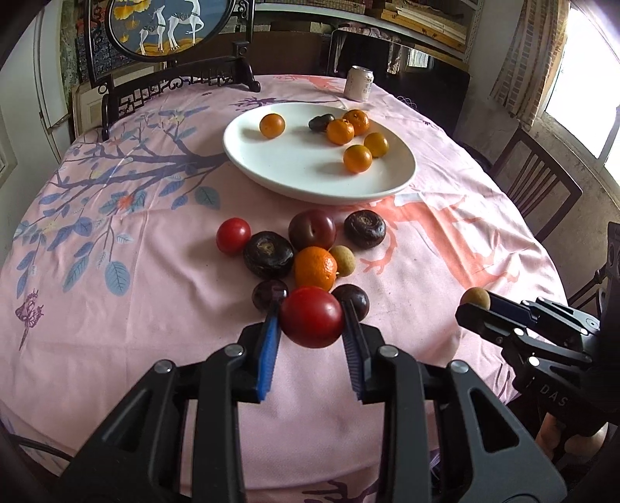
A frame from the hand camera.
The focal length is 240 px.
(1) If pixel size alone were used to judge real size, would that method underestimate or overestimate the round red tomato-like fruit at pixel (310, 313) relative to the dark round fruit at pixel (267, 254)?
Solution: overestimate
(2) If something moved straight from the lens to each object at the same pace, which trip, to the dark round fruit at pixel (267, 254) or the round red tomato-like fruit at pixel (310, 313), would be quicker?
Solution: the round red tomato-like fruit
